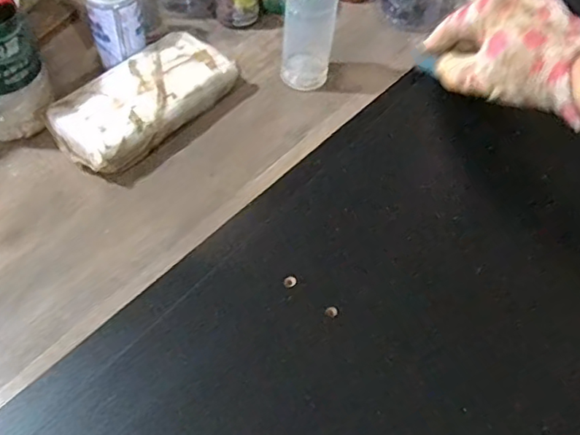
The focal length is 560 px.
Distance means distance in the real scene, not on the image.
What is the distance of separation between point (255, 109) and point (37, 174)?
0.977 ft

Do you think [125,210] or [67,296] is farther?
[125,210]

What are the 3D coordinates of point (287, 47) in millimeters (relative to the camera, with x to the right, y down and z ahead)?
(-4, -230, 765)

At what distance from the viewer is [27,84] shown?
0.653 metres

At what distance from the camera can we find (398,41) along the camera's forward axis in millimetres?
923

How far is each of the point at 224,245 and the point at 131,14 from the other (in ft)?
1.376

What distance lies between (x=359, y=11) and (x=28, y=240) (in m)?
0.621

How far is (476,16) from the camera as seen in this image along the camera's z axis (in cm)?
39.9

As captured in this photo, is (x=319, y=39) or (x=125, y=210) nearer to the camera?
(x=125, y=210)

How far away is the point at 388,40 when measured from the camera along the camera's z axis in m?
0.923

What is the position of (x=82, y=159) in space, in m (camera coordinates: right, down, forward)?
(-0.249, -0.070, 0.660)

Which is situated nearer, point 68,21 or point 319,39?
point 319,39

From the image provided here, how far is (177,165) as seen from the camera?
2.296 ft

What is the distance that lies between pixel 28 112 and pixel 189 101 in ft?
0.649

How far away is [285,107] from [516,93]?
425 millimetres

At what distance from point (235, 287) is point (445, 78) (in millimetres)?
227

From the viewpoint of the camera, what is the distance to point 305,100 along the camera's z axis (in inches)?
30.87

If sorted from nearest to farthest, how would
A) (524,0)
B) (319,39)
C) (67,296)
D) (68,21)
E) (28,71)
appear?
(524,0), (67,296), (28,71), (319,39), (68,21)

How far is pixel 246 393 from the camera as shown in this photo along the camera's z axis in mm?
397

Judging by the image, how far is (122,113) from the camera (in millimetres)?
656

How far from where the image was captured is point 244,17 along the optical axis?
0.853 m

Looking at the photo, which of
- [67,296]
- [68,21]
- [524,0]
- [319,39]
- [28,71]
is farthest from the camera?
[68,21]

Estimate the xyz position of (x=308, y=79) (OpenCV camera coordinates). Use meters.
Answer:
(0.026, -0.193, 0.792)
